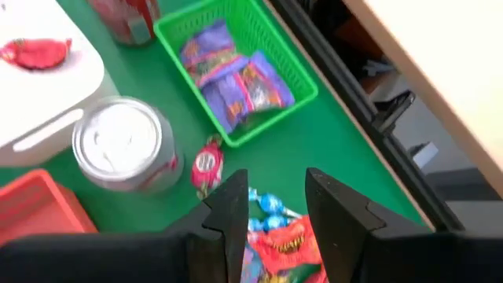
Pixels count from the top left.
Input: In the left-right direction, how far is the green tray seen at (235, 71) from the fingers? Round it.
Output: Taken left-right from the claw, the green tray seen at (235, 71) is located 3 centimeters to the left.
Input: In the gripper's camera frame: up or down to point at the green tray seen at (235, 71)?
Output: In the wrist camera image, pointing straight at the green tray seen at (235, 71) requires the gripper to move up.
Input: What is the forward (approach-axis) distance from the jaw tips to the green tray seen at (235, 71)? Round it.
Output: The fingertips would draw level with the green tray seen at (235, 71) after a forward move of 20 centimeters.
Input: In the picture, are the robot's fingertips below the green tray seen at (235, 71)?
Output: Yes.
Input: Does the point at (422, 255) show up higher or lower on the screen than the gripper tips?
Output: In the picture, the point at (422, 255) appears lower than the gripper tips.
